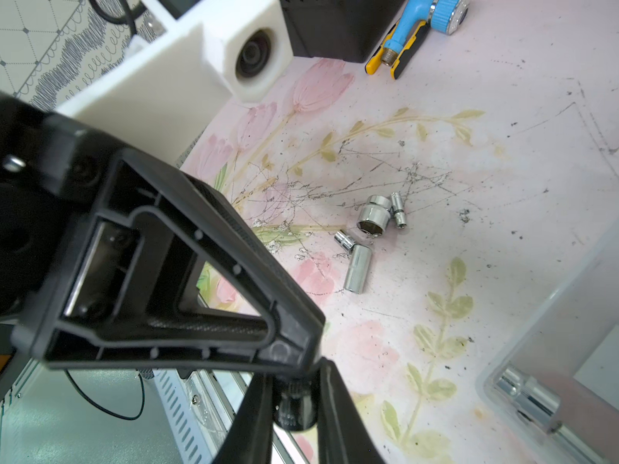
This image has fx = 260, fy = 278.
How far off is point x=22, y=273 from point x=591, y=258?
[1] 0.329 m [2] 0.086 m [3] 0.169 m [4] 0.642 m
1

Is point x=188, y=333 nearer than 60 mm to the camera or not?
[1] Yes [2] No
2

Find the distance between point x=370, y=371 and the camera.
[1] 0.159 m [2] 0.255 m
2

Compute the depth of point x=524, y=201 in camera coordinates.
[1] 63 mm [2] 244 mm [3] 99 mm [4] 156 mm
2

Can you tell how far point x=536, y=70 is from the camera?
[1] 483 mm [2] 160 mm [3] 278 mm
3

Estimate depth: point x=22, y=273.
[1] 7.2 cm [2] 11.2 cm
1

